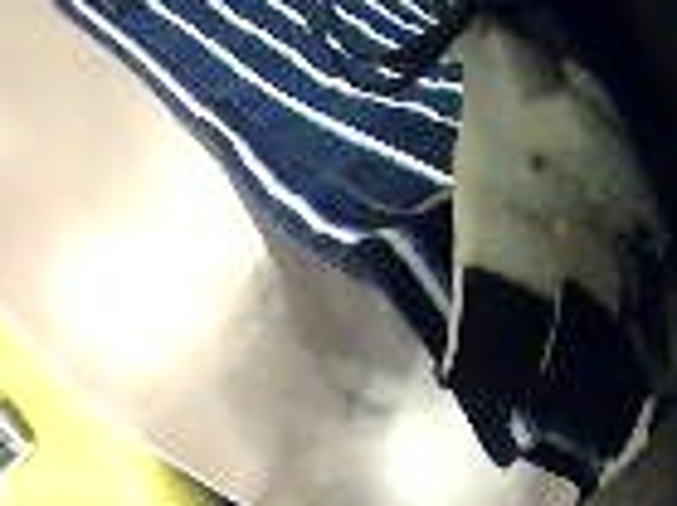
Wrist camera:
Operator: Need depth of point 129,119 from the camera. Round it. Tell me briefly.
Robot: In this image, the depth of point 129,119 is roughly 21 cm.
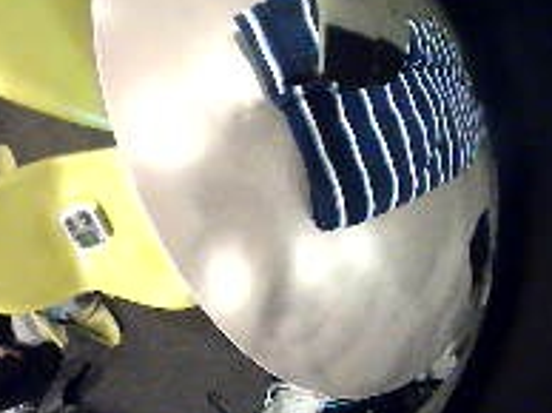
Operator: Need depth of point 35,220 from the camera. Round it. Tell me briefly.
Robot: In this image, the depth of point 35,220 is roughly 33 cm.
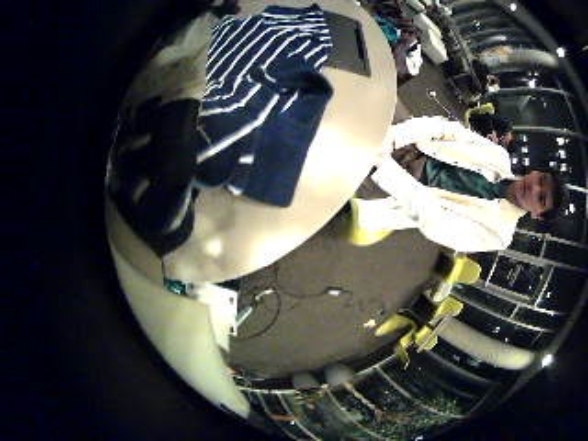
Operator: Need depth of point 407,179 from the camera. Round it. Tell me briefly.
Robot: In this image, the depth of point 407,179 is roughly 45 cm.
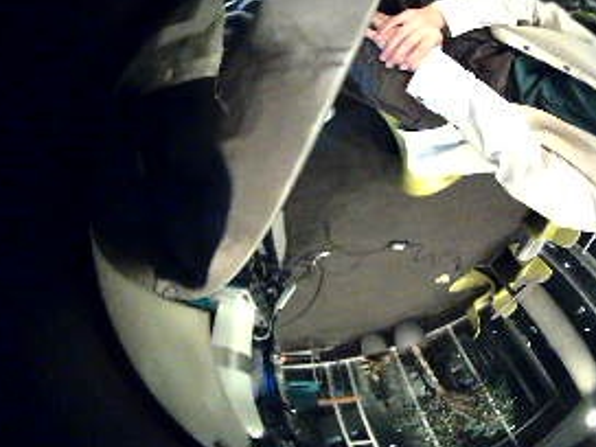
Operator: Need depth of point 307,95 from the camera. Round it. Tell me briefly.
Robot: In this image, the depth of point 307,95 is roughly 11 cm.
